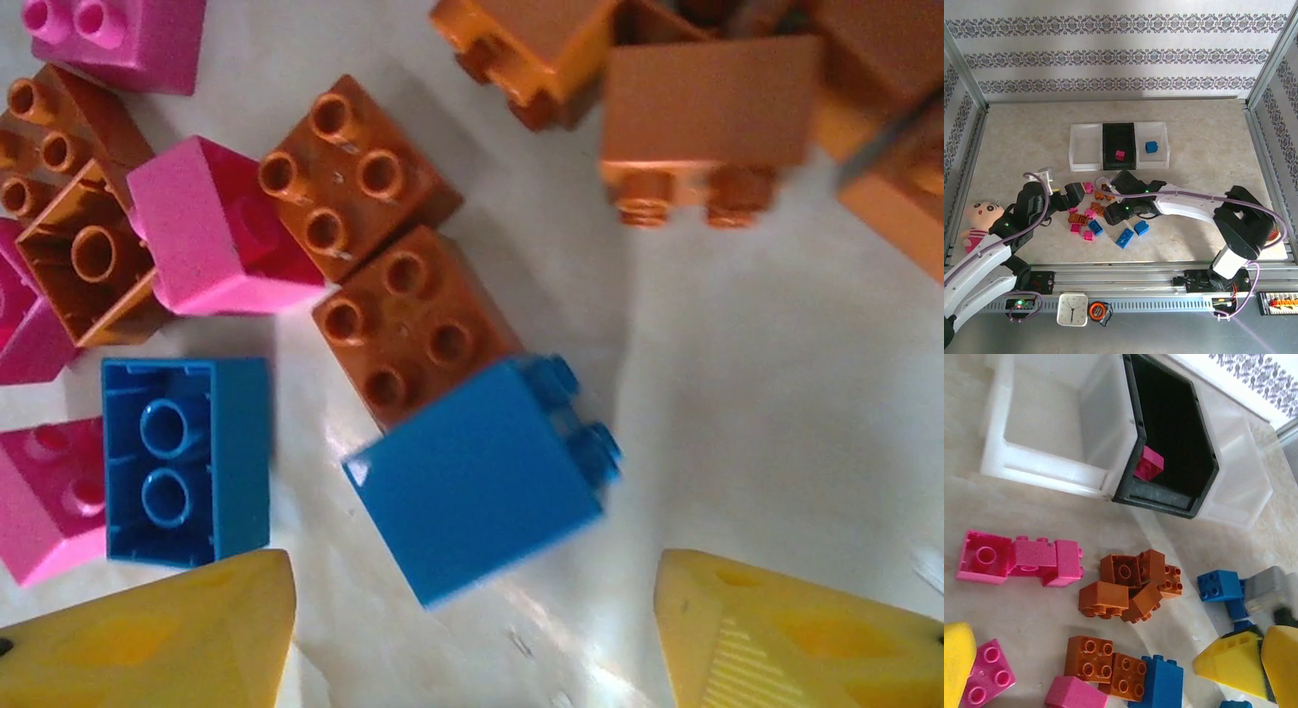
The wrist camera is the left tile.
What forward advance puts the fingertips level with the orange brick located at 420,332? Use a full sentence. The remaining forward travel before the fingers are even with the orange brick located at 420,332 is 0.04 metres.
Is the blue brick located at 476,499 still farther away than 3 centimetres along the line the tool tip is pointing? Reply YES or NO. NO
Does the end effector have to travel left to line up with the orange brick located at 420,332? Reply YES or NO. YES
